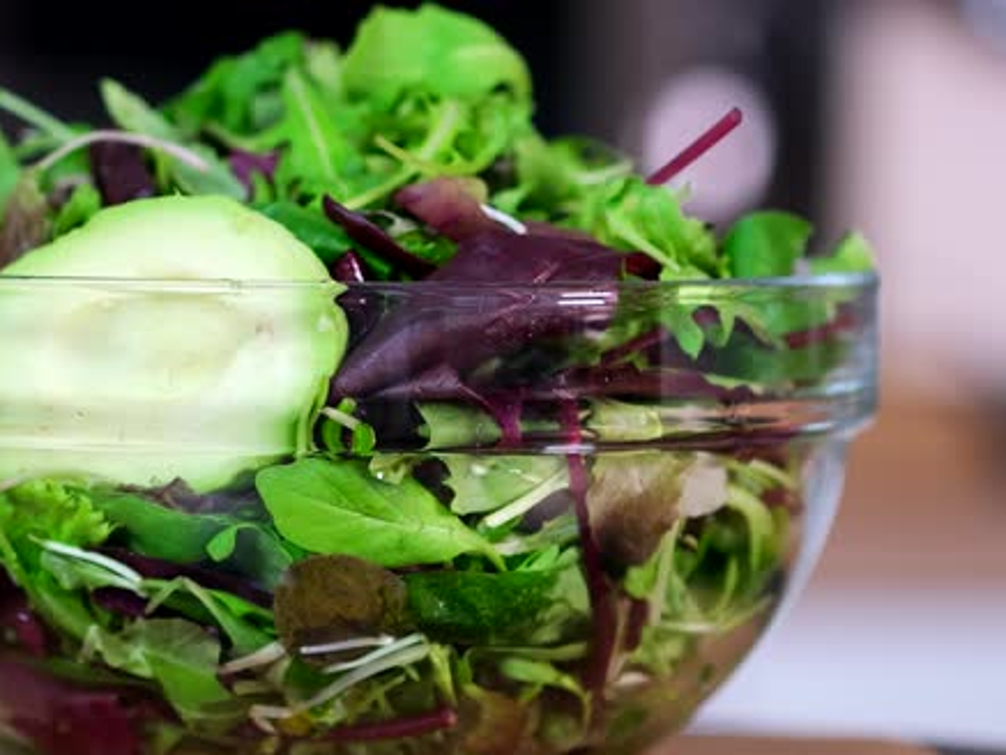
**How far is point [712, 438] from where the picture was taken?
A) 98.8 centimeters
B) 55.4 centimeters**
B

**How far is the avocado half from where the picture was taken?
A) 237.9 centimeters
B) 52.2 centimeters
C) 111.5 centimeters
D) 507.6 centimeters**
B

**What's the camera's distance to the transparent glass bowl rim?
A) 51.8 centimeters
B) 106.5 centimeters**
A

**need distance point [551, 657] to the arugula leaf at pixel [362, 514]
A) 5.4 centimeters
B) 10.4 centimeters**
A

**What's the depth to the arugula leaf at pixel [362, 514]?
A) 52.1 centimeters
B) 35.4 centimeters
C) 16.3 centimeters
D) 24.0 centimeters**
A

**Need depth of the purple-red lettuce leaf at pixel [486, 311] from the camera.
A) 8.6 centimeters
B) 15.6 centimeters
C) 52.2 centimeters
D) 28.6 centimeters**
C

